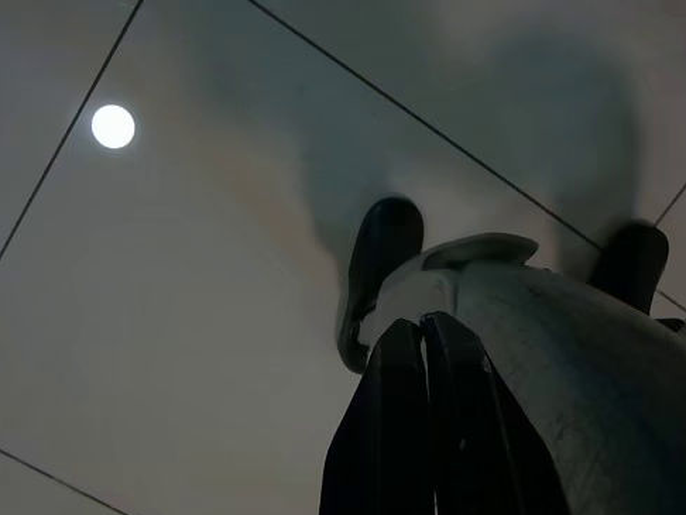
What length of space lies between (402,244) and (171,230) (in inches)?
9.56

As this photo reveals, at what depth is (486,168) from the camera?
61.5 cm

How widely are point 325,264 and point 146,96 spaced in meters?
0.249

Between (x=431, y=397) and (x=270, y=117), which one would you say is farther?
(x=270, y=117)

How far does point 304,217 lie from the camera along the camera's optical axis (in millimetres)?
615

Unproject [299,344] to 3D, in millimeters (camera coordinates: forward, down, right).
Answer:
(645, 97, -46)

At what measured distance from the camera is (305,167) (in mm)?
605

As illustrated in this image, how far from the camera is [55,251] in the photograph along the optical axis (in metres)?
0.618

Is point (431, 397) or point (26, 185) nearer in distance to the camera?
point (431, 397)

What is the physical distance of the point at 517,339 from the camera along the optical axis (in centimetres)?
13.3

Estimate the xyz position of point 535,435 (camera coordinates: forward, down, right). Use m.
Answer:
(0.075, 0.023, 0.025)

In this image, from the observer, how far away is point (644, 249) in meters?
0.604

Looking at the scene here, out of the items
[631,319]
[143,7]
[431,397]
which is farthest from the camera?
[143,7]

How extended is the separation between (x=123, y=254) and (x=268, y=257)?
0.153 metres

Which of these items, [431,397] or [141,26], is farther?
[141,26]

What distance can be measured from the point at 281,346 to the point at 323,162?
0.207 meters

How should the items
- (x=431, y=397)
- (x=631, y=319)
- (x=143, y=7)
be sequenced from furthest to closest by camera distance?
(x=143, y=7), (x=631, y=319), (x=431, y=397)

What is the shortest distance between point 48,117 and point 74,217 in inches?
4.02

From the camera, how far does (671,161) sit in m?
0.619

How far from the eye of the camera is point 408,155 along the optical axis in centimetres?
60.7

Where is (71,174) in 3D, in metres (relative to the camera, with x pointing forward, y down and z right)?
(0.600, -0.085, -0.275)

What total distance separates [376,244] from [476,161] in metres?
0.143

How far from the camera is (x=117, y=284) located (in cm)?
62.7
